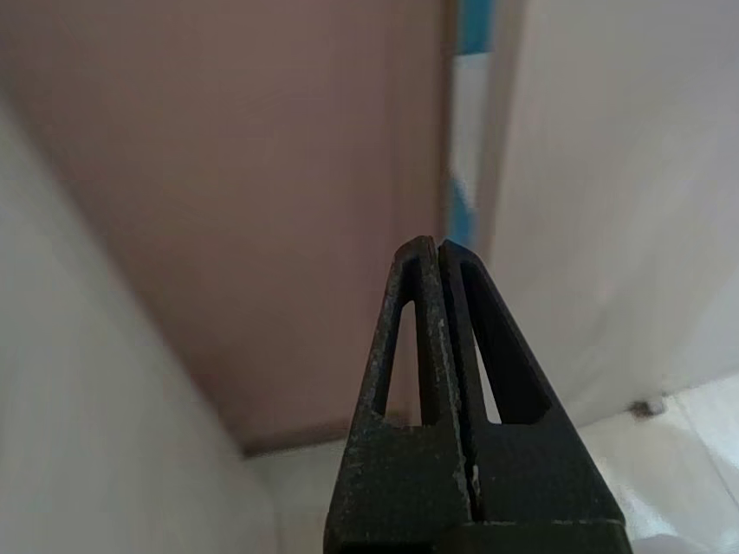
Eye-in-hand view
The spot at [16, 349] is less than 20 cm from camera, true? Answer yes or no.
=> No
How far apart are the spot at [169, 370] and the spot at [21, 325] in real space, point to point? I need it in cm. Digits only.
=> 26.8
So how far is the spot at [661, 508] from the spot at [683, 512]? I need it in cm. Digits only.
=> 3.2
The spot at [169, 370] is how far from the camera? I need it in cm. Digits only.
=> 62.9
